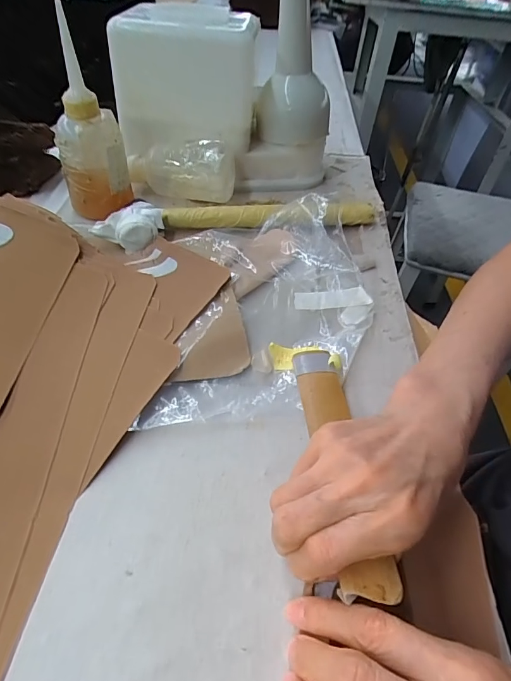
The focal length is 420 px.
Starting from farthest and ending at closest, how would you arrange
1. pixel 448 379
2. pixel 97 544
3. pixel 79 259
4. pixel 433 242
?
pixel 433 242, pixel 79 259, pixel 448 379, pixel 97 544

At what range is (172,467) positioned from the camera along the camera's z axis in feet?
0.873

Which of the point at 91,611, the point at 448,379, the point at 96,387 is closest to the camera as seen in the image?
the point at 91,611

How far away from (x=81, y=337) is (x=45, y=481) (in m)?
0.110

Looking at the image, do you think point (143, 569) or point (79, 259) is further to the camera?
point (79, 259)

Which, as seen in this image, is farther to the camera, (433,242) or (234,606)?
(433,242)

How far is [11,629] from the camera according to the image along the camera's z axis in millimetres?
205

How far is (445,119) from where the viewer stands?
1401mm

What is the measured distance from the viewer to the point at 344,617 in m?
0.190

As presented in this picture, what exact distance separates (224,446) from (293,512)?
0.290ft

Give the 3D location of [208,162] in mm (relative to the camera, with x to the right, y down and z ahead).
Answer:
(-50, -190, 442)

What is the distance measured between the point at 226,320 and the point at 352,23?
155.7 centimetres

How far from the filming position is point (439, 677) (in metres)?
0.163

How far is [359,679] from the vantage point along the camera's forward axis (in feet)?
0.522

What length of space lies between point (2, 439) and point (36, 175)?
328mm

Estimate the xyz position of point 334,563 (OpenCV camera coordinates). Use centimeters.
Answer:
(3.6, 10.2, 19.0)

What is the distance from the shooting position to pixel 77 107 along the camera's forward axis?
379mm

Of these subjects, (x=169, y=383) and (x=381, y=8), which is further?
(x=381, y=8)

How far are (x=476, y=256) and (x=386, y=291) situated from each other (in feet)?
1.610

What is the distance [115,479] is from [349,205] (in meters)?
0.358

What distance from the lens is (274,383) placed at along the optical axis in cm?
31.6

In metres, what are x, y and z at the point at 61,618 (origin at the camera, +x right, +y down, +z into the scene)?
(-0.097, 0.139, 0.207)

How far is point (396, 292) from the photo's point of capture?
39.8 cm
